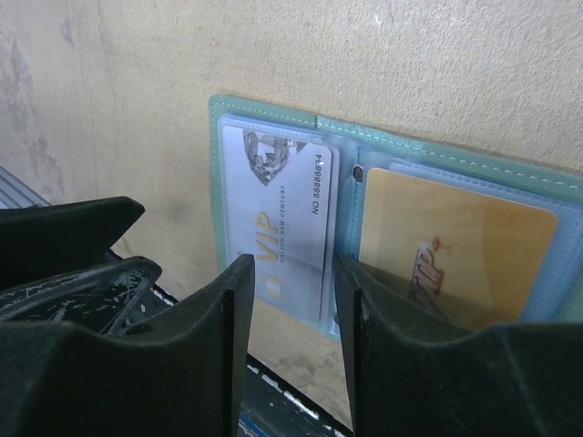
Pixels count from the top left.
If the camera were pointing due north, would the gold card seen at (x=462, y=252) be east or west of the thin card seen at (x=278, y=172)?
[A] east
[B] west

A

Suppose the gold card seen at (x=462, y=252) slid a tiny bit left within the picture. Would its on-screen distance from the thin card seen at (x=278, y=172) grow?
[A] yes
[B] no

B

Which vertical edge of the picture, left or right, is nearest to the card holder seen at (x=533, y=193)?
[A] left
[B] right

B

